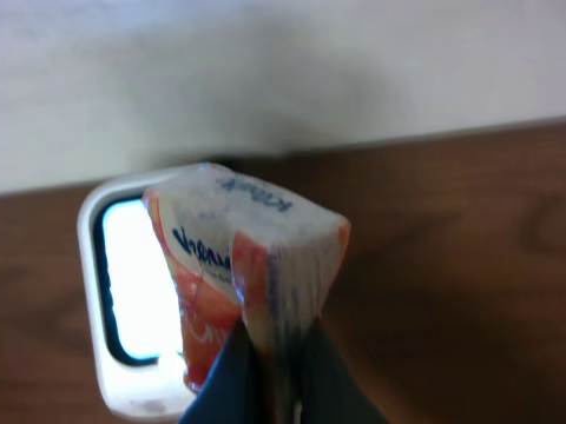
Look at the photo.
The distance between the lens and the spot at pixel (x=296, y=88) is 224 millimetres.
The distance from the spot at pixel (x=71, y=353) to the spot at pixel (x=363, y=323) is 191 millimetres.
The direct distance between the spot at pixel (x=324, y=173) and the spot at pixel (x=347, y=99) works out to 69 millimetres.
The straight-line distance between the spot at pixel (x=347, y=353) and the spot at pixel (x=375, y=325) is 26 millimetres.
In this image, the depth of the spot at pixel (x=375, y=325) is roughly 248 millimetres.
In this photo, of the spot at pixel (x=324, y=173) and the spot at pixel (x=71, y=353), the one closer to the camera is the spot at pixel (x=71, y=353).
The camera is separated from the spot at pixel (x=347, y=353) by 240 millimetres.
